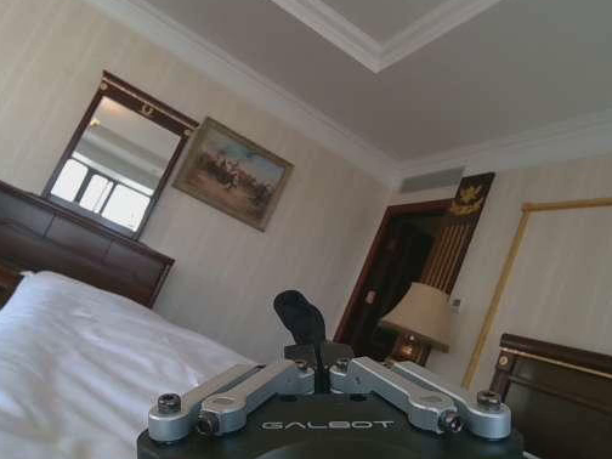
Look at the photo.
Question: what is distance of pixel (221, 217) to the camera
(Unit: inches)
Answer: Depth: 145.7 inches.

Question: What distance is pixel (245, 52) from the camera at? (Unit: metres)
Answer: 3.567 metres.

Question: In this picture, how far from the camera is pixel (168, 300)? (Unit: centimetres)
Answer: About 350.9 centimetres from the camera.

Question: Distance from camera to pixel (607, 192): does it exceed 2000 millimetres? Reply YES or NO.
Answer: YES

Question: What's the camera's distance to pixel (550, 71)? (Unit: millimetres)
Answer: About 2531 millimetres from the camera.

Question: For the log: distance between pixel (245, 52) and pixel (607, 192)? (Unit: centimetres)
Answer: It comes to 251.9 centimetres.

